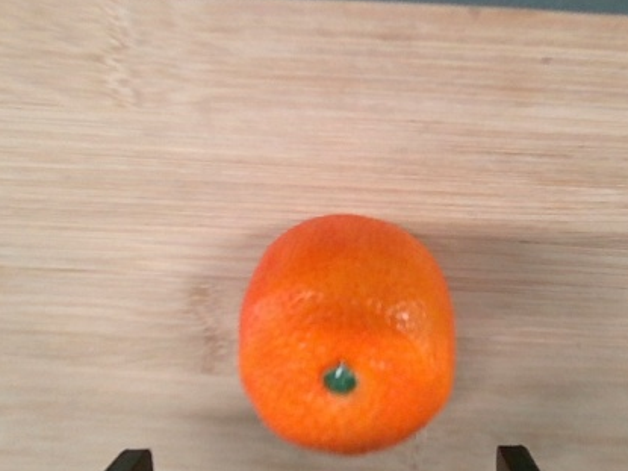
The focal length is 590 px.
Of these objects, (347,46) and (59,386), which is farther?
(59,386)

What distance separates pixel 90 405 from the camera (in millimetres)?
227

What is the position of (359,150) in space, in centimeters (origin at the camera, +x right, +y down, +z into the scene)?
(1.5, -2.7, 19.2)

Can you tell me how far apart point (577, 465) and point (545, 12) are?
0.164 metres

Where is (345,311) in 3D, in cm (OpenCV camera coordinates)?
(0.8, 1.9, 15.0)

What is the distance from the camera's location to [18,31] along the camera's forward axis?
19.6 centimetres

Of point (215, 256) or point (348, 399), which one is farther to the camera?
point (215, 256)

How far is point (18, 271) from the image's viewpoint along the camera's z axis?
21.6cm

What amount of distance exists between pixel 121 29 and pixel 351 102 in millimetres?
75

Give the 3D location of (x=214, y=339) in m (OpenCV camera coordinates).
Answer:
(-0.036, 0.038, 0.215)

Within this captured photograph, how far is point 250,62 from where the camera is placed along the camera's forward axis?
0.190 metres

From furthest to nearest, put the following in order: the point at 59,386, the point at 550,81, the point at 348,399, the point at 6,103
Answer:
the point at 59,386
the point at 6,103
the point at 550,81
the point at 348,399

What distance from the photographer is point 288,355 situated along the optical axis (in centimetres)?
15.4

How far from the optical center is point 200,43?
19.0 centimetres

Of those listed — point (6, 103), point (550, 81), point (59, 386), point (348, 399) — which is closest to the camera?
point (348, 399)

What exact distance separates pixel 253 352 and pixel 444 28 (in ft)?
0.371

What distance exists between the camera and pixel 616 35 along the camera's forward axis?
0.577ft

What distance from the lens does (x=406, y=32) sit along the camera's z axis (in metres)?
0.183

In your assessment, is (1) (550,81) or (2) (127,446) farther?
(2) (127,446)

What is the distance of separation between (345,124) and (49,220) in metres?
0.107

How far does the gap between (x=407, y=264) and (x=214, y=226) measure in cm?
7.5

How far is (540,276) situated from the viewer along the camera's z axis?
0.642 ft

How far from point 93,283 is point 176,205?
0.043 m
